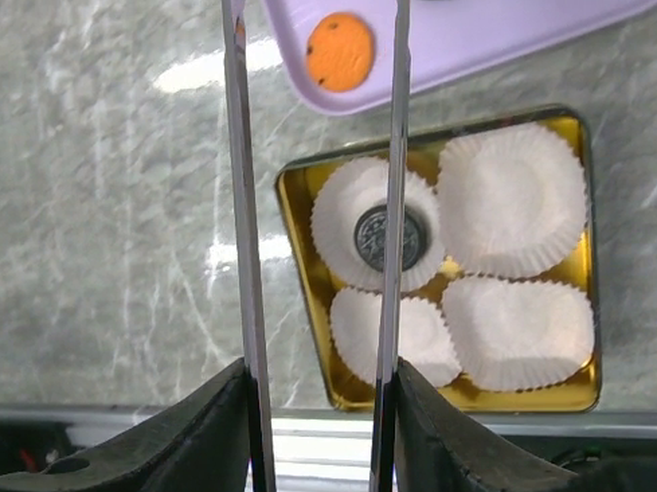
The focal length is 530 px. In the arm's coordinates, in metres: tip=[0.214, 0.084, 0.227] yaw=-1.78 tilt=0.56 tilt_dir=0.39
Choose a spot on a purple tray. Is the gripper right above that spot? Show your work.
Purple tray: at (469, 31)
Spot straight below the gripper: (441, 212)
Gap right in the image ≈ 0.005 m
Gap up in the image ≈ 0.097 m
Image right, in the arm's axes = (cos(yaw), sin(yaw)) = (cos(-1.78), sin(-1.78)) = (-0.208, -0.978)
Image up, in the arm's axes = (-sin(yaw), cos(yaw)) = (0.978, -0.208)
Move = gap right × image right + gap up × image up = 0.005 × (-0.208, -0.978) + 0.097 × (0.978, -0.208) = (0.094, -0.025) m
Target = tip + move = (0.214, 0.084) + (0.094, -0.025) = (0.308, 0.059) m
Distance to move = √(0.094² + (-0.025)²) = 0.097 m
Lined up (within 0.02 m)? 0.097 ≥ 0.02, so no
